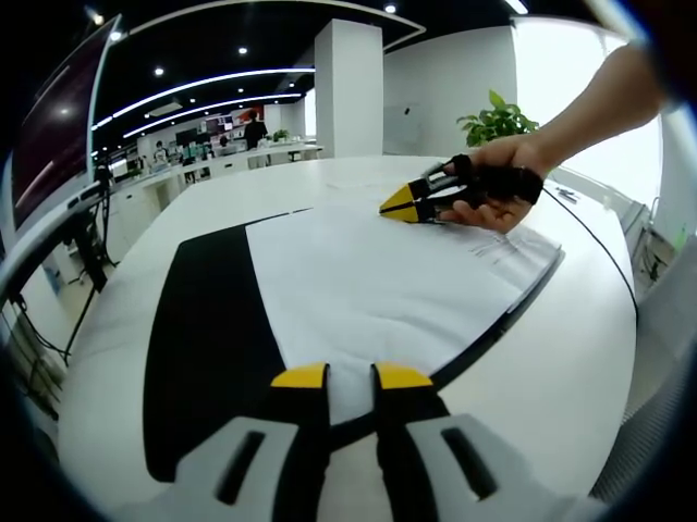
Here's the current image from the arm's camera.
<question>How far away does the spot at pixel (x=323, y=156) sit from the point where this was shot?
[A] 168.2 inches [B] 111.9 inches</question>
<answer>[B] 111.9 inches</answer>
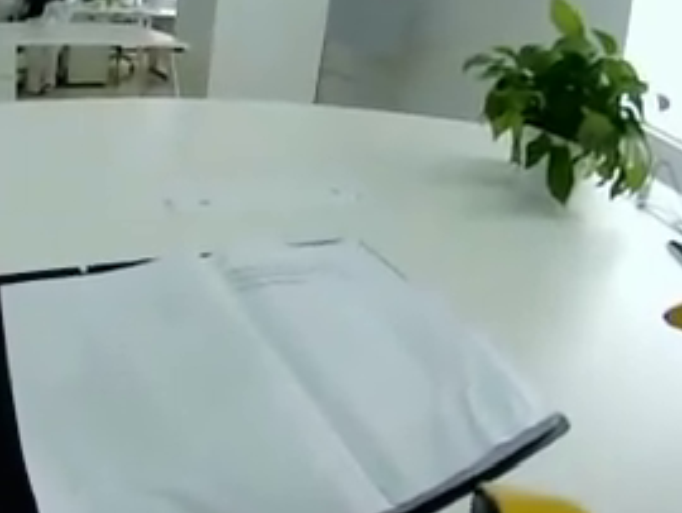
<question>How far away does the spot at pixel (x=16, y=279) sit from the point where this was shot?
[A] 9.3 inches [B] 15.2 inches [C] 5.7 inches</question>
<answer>[B] 15.2 inches</answer>
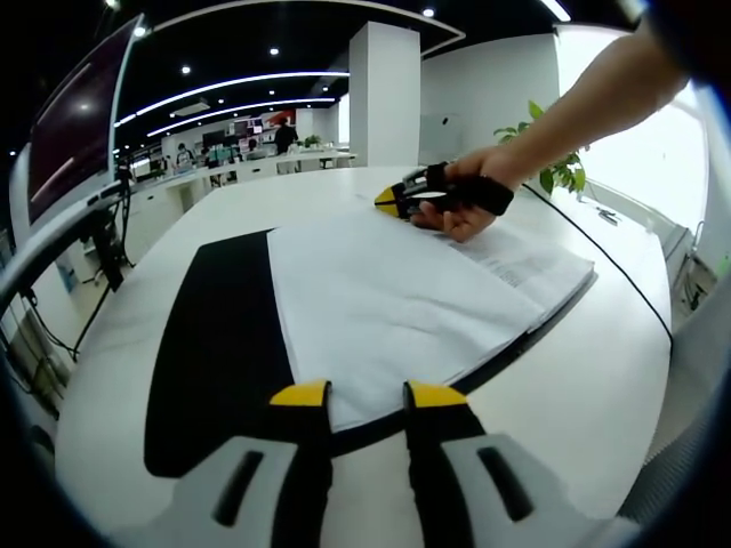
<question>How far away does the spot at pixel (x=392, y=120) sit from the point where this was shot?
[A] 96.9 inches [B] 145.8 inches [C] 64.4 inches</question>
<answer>[A] 96.9 inches</answer>
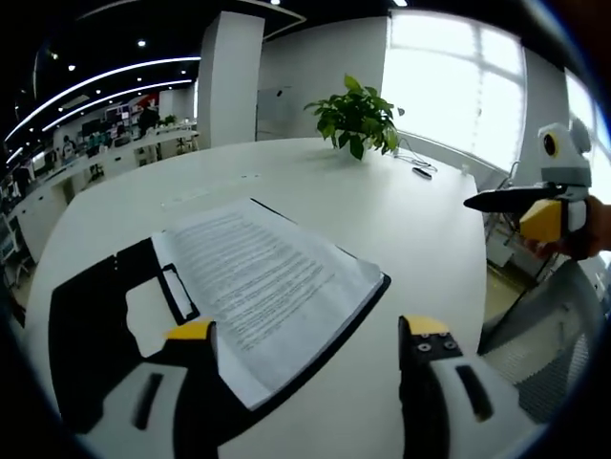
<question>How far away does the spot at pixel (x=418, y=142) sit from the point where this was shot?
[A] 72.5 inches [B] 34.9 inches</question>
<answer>[A] 72.5 inches</answer>
